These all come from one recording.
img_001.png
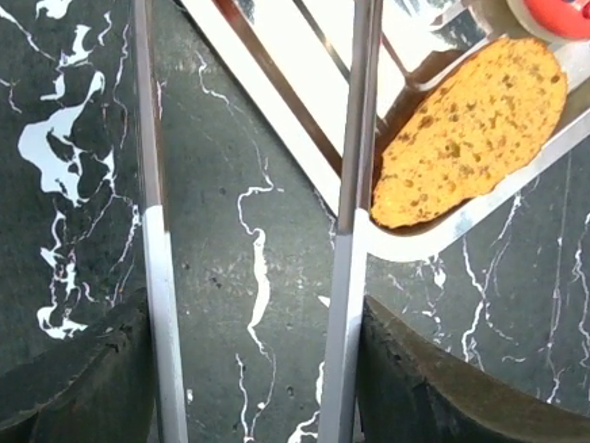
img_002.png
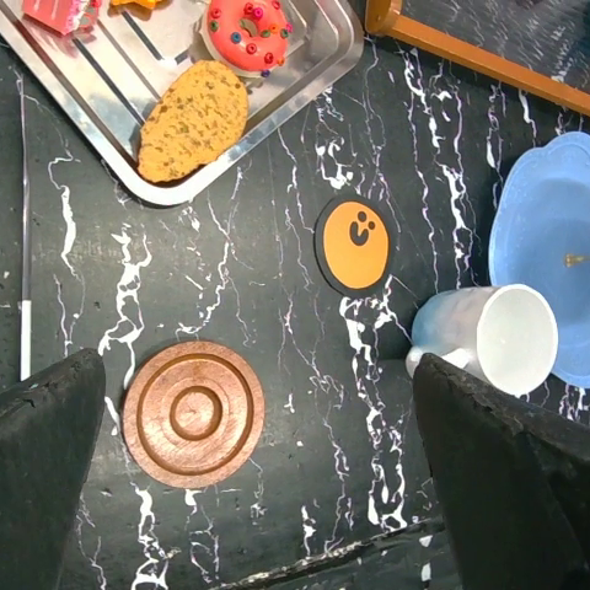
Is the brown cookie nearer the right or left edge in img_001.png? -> right
